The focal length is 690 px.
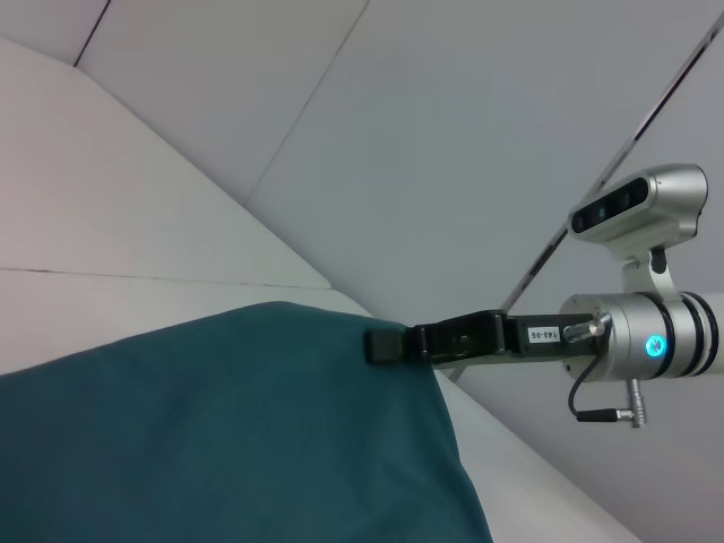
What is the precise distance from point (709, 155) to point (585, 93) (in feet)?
0.501

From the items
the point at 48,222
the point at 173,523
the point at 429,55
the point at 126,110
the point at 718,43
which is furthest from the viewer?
the point at 126,110

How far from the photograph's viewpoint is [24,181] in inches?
23.61

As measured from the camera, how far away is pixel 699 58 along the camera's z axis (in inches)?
30.05

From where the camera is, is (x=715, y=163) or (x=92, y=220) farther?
(x=715, y=163)

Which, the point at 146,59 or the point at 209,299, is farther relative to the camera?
the point at 146,59

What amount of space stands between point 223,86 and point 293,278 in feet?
1.174

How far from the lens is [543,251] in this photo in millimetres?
828

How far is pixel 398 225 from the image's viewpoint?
900mm

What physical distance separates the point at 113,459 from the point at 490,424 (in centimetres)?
55.3

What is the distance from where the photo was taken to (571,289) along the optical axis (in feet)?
2.669

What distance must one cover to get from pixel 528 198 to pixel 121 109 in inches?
24.64

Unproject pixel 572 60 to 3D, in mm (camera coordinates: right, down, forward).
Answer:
(256, -254, 816)

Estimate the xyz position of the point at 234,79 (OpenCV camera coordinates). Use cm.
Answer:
(-17.5, -28.8, 101.2)

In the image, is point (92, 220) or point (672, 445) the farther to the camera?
point (672, 445)

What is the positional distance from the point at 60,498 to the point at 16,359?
0.126 meters

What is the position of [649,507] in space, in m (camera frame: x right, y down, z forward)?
(0.328, 0.257, 0.772)

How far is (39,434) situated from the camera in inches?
12.05

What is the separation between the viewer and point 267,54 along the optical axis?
3.248 feet

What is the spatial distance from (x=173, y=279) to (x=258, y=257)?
0.221 meters

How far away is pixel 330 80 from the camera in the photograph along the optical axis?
0.948 m

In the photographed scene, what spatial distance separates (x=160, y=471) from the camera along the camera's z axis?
329mm

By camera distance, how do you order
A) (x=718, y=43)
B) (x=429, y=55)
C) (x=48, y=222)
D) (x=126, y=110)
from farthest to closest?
(x=126, y=110), (x=429, y=55), (x=718, y=43), (x=48, y=222)
